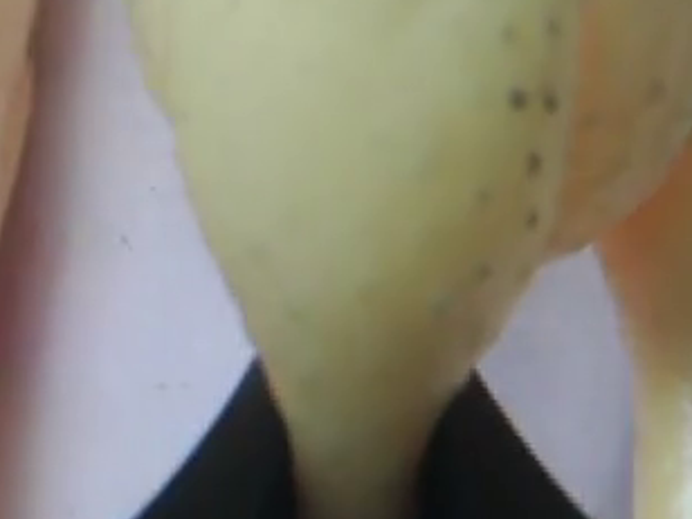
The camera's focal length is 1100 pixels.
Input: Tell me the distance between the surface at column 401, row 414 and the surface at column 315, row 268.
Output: Roughly 15 mm.
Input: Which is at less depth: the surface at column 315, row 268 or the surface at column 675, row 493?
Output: The surface at column 315, row 268.
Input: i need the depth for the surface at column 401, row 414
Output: Roughly 96 mm.
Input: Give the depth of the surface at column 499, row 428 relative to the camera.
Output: Roughly 100 mm.
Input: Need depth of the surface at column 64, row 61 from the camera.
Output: Roughly 220 mm.
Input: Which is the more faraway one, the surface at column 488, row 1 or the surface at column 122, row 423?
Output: The surface at column 122, row 423.
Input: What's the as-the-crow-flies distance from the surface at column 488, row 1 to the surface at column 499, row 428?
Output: Roughly 38 mm.
